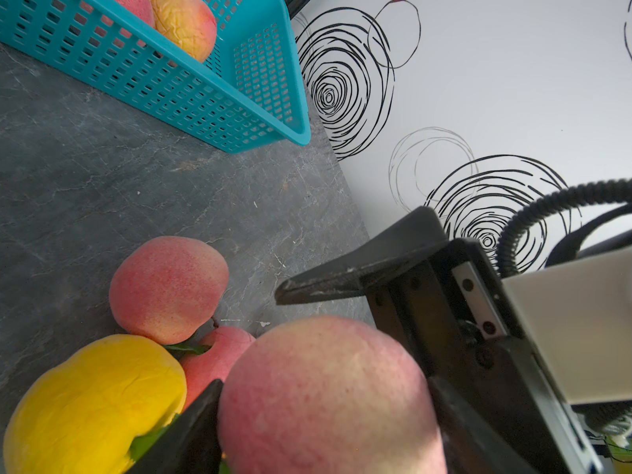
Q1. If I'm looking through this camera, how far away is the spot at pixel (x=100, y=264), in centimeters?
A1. 21.4 centimeters

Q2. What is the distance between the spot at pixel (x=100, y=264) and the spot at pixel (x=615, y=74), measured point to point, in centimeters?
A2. 77.9 centimeters

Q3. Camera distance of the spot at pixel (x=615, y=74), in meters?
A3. 0.443 meters

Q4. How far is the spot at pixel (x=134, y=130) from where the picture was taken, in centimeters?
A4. 26.9 centimeters

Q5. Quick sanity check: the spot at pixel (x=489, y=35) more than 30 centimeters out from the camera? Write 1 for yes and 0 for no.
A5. 1

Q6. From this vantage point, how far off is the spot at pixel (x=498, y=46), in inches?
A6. 20.0 inches

